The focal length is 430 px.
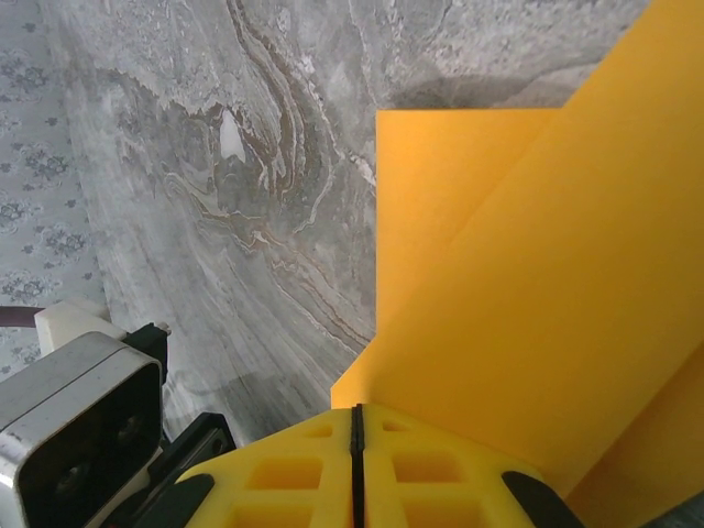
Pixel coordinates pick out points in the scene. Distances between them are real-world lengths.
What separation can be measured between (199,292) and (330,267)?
5.28 inches

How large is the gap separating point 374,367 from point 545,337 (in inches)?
1.49

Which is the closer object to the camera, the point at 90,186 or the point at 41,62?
the point at 90,186

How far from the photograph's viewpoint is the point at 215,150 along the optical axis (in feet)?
0.557

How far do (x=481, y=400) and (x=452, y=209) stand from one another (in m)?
0.033

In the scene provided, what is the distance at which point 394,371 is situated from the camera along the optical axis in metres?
0.084

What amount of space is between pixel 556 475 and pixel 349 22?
95mm

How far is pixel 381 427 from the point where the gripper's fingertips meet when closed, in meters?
0.016

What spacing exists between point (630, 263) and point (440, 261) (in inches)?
1.09

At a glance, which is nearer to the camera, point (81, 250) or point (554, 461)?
point (554, 461)

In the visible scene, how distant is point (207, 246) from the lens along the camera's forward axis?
203mm

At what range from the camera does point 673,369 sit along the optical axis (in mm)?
52

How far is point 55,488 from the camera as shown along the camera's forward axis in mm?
102

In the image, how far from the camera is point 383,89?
0.089 metres

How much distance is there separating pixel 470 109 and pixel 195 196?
0.159 m

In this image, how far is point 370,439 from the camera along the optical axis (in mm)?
74

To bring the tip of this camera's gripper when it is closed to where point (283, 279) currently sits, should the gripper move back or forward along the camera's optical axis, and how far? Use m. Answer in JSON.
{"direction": "forward", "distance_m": 0.053}

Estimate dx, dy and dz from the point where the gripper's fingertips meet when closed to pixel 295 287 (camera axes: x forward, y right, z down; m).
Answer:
(0.047, -0.020, -0.028)

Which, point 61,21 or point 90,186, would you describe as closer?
point 61,21

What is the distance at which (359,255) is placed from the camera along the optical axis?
0.108m

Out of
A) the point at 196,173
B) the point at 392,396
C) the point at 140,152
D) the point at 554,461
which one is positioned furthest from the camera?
the point at 140,152

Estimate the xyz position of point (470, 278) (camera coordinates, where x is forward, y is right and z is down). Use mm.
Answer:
(68, 18, 2)

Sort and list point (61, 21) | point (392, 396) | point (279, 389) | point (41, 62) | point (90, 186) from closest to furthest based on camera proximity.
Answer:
point (392, 396) → point (279, 389) → point (61, 21) → point (90, 186) → point (41, 62)

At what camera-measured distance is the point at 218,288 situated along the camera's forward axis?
20.5cm

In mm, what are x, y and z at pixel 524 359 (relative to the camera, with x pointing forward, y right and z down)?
(64, 25, 14)

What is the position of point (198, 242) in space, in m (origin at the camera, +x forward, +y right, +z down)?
(0.212, -0.077, -0.011)

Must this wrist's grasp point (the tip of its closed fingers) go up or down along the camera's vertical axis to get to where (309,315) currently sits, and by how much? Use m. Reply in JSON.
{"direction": "up", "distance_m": 0.019}
